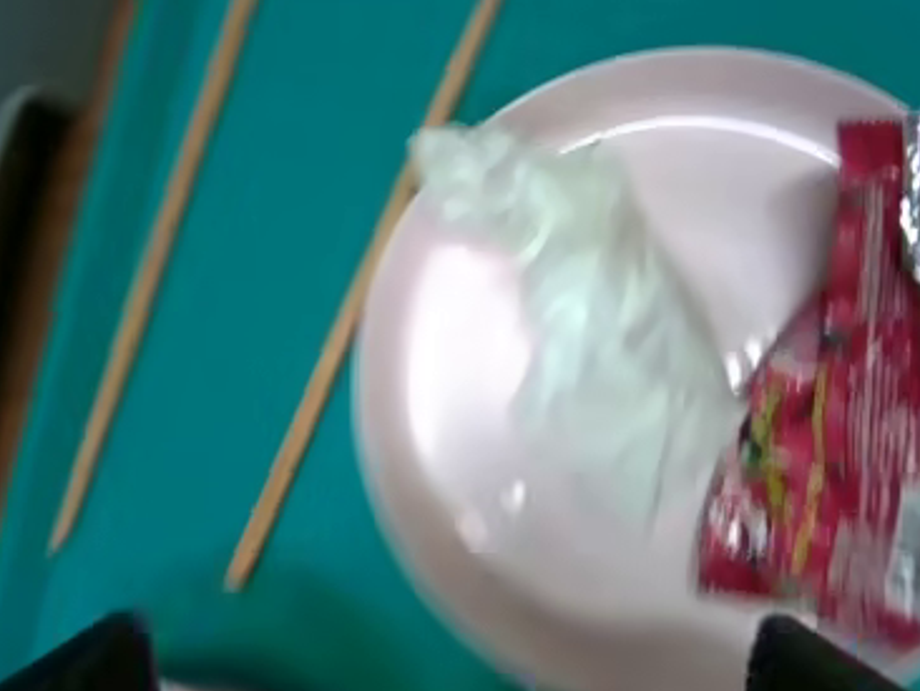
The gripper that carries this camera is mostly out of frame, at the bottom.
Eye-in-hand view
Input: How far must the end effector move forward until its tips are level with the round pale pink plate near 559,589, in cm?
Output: 11.9 cm
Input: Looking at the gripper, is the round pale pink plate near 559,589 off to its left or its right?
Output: Right
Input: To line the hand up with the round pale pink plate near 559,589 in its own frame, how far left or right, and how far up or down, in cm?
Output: Right by 3.2 cm and down by 9.1 cm
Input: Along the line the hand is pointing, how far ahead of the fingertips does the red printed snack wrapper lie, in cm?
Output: 11.1 cm
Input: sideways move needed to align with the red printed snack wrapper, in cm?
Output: Right by 10.5 cm
